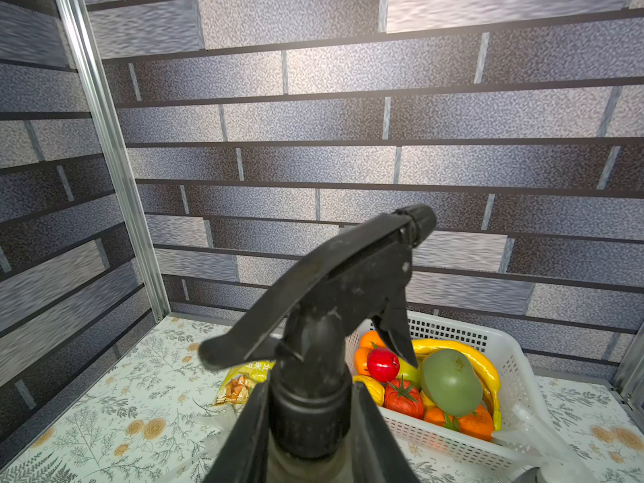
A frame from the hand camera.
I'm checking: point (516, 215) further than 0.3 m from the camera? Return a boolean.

True

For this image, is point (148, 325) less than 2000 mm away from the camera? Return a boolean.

True

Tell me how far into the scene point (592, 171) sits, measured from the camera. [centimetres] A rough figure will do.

52 cm.

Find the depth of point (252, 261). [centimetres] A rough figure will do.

73 cm.

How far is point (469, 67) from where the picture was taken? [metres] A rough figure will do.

0.50 m.

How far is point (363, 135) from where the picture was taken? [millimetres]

565 mm.

